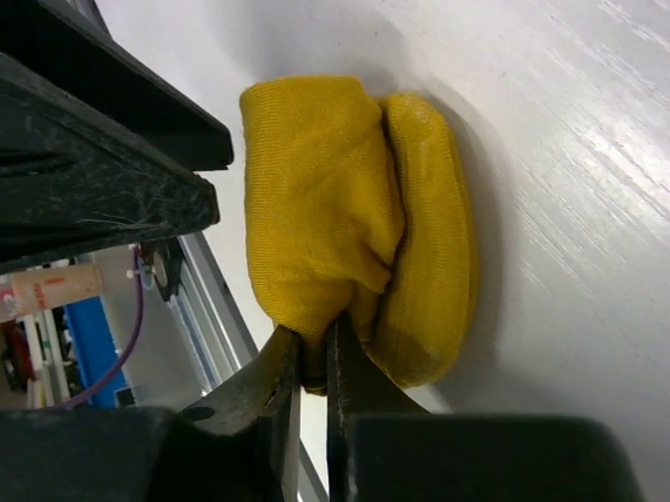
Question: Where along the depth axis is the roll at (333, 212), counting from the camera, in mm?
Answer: 116

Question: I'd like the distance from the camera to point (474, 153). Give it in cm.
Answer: 10.2

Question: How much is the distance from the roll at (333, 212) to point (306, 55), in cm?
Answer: 5.9

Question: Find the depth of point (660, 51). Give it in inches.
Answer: 2.8

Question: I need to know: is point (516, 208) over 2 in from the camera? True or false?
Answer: true

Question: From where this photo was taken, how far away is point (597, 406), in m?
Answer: 0.090

